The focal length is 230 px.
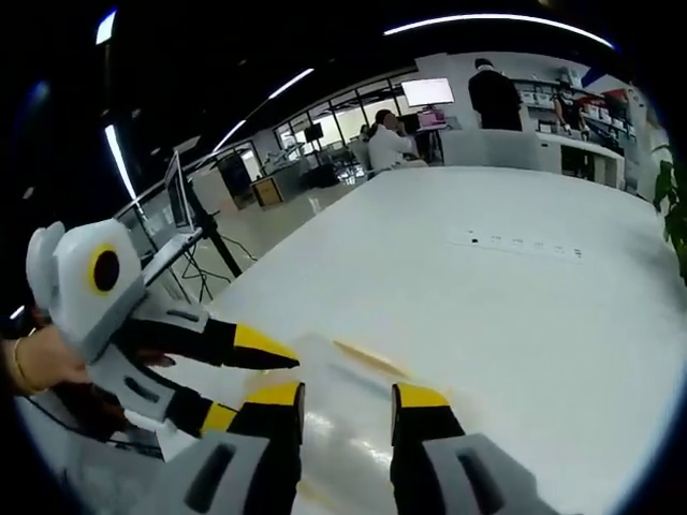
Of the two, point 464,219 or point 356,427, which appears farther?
point 464,219

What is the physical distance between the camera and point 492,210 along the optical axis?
0.410m

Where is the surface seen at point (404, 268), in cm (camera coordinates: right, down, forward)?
(9.4, -0.7, 35.5)

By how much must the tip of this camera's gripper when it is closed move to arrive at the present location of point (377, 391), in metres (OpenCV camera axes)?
(0.021, 0.067, 0.082)

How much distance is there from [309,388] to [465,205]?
0.495m

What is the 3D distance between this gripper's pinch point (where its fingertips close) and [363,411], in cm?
10.7

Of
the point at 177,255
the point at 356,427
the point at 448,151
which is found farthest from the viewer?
the point at 448,151

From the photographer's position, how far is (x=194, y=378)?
29.2cm

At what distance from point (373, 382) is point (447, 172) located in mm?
763

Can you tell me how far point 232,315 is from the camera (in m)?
0.407

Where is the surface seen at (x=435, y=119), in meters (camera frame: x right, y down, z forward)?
(1.114, -1.915, 2.169)

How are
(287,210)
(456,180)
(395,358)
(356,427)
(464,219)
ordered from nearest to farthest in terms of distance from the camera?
(356,427)
(395,358)
(464,219)
(456,180)
(287,210)

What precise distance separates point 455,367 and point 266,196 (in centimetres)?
512.0

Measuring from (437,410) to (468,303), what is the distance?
21.6 cm

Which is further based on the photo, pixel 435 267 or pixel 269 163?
pixel 269 163

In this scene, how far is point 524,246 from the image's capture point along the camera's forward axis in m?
0.292

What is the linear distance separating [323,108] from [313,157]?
138.2 centimetres

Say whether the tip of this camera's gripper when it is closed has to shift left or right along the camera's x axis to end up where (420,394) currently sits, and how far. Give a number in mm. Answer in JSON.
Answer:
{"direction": "right", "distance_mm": 24}

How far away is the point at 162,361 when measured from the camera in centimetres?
12.5

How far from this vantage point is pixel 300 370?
10.22 inches

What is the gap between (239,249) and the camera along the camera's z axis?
9.864ft

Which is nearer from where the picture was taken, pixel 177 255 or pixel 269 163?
pixel 177 255

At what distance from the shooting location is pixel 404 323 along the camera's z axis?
270 millimetres

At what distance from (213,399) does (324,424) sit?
0.598 ft

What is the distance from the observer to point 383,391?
207 millimetres

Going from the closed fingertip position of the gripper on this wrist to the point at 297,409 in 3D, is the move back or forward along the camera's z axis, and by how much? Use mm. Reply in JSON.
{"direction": "back", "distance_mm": 49}

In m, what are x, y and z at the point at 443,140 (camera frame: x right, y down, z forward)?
(0.413, -0.562, 0.765)
